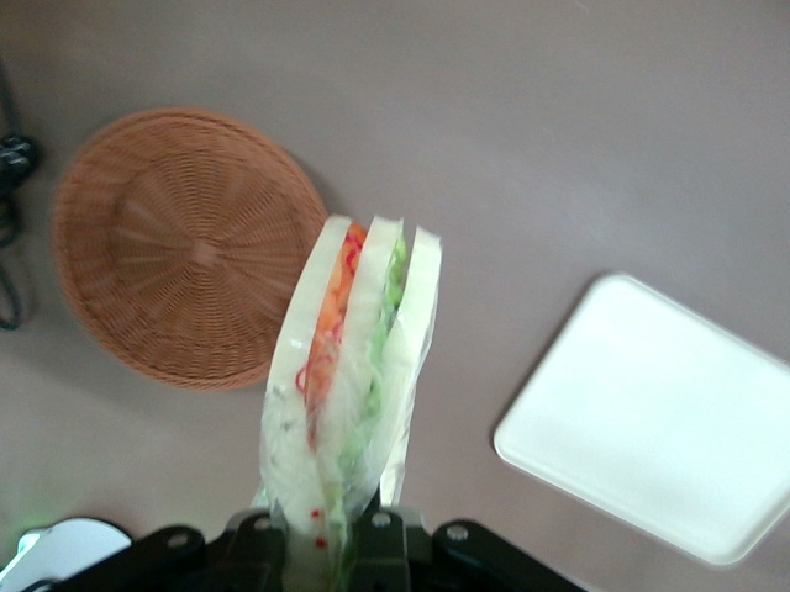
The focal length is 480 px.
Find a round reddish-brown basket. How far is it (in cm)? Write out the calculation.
Location: (188, 222)
Edges: (130, 365), (224, 117)
Apparent size = √((224 - 130)² + (365 - 117)²) = 265 px
True size ≈ 27.5 cm
Depth = focal length · true size / apparent size = 480 · 27.5 / 265 = 49.8 cm
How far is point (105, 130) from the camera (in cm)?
45.4
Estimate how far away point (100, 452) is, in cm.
60.3
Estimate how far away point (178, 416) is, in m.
0.59
